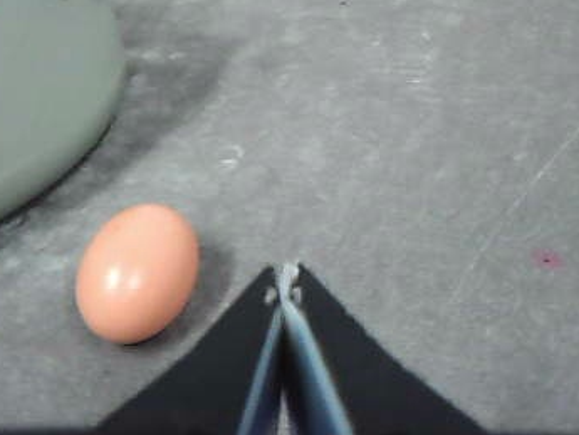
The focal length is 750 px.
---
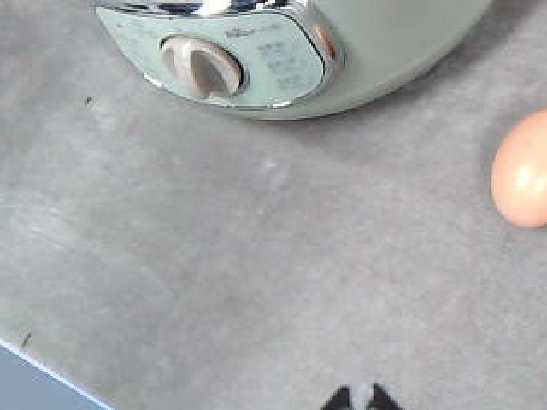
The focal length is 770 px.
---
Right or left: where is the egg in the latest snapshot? Right
